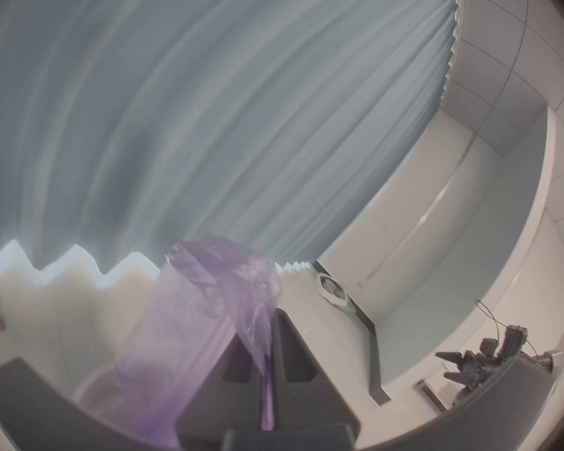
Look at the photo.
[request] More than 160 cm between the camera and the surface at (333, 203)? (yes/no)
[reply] no
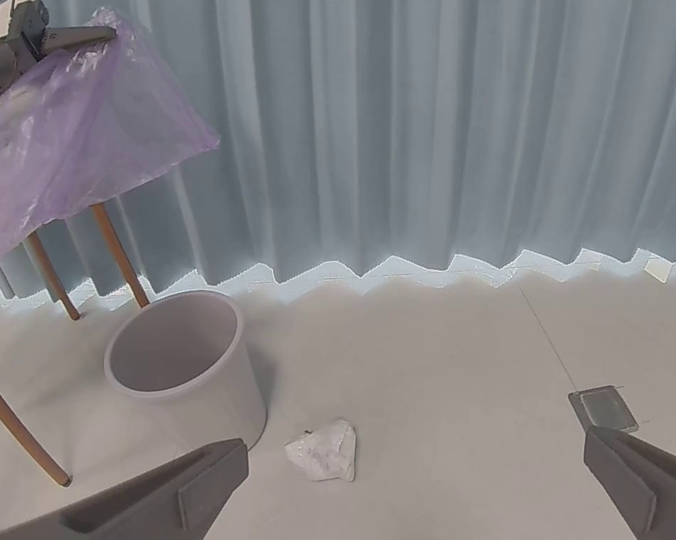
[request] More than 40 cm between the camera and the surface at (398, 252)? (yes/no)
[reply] yes
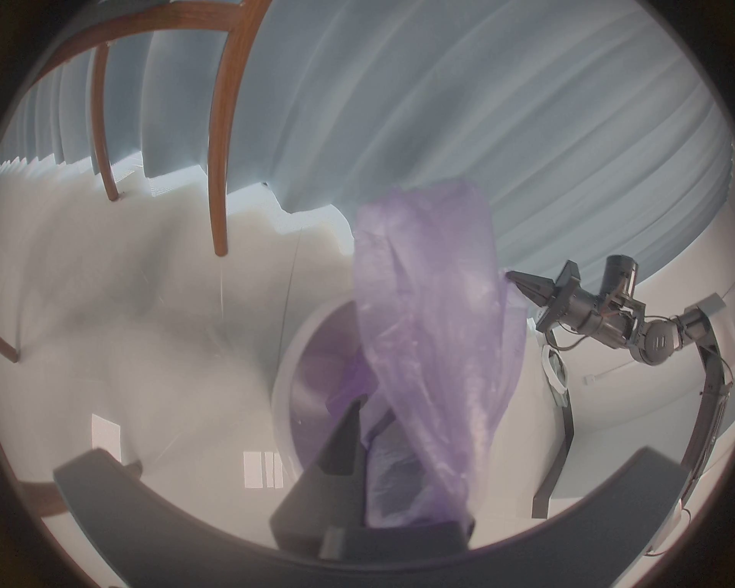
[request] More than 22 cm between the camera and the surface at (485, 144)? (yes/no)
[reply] yes
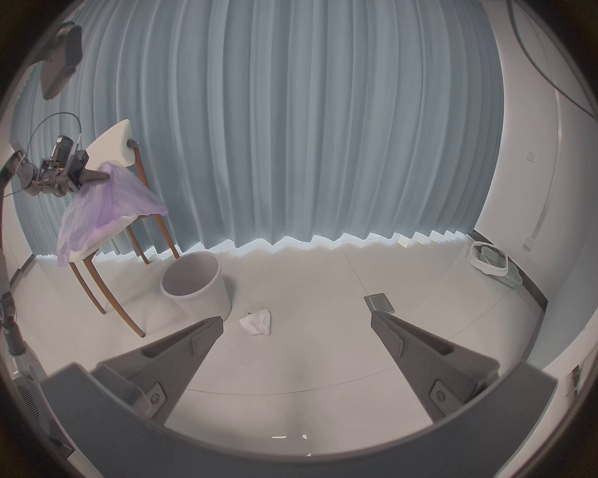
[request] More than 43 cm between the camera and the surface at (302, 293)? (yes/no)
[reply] yes
